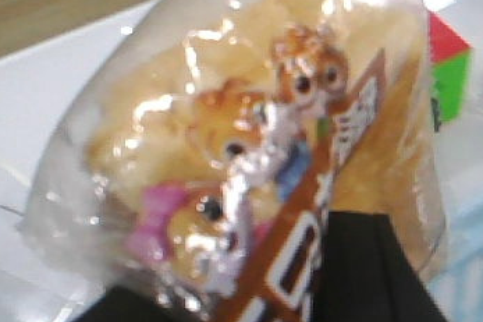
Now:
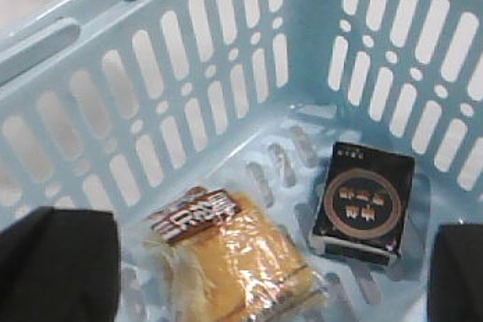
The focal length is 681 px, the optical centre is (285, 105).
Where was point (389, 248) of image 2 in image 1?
out of view
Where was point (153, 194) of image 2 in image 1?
out of view
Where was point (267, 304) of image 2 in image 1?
out of view
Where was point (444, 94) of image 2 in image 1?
out of view
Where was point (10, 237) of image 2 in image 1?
on the gripper
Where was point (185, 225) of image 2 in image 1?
out of view
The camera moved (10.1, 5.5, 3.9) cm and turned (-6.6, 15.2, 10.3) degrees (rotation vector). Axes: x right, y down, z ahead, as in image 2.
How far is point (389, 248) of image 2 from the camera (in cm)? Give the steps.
Same point in image 1: out of view, so can't triangulate
Estimated depth ≈ 41.2 cm
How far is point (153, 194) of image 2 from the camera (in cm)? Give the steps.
Same point in image 1: out of view, so can't triangulate
Estimated depth ≈ 45.2 cm
